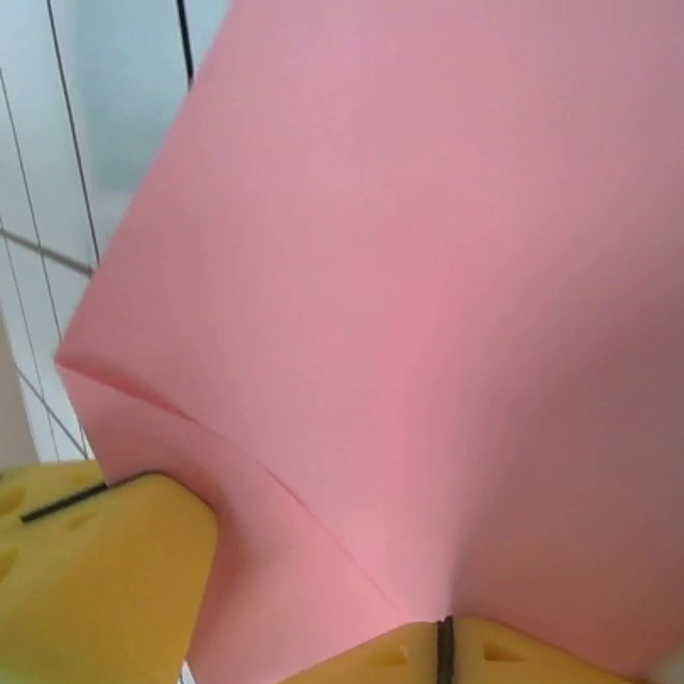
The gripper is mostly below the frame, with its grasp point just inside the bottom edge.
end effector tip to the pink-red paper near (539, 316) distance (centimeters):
5.1
